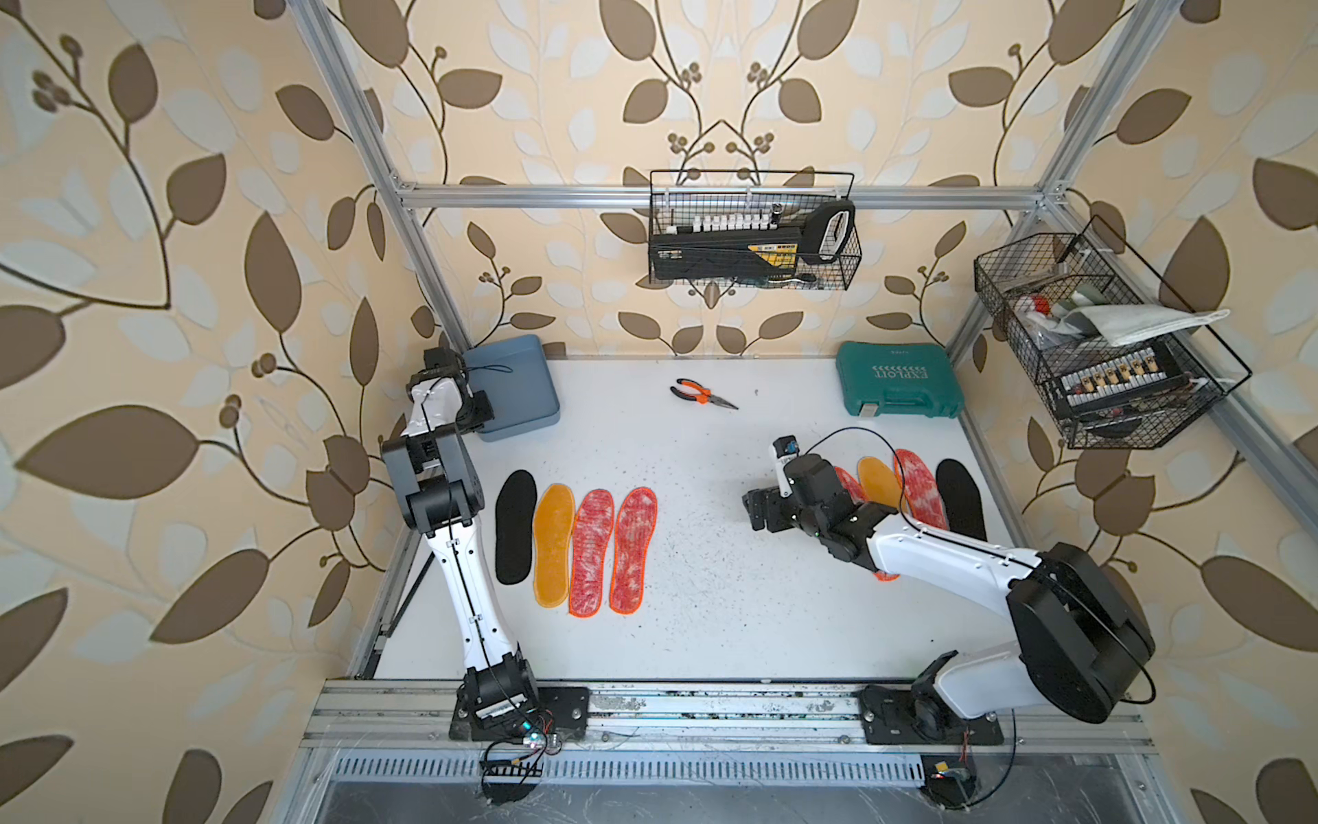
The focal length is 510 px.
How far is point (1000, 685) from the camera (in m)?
0.55
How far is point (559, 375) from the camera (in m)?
1.24
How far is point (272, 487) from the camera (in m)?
0.68
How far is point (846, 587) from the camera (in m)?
0.88
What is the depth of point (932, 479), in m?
1.01
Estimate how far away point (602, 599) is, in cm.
86.7
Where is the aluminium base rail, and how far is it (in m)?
(338, 715), 0.764 m
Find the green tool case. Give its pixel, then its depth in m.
(876, 378), 1.129 m
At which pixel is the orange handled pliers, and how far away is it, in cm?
(704, 396), 114.3 cm
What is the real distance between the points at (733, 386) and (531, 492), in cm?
50.1
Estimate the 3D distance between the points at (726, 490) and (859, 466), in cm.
28.0
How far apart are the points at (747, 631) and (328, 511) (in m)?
0.68
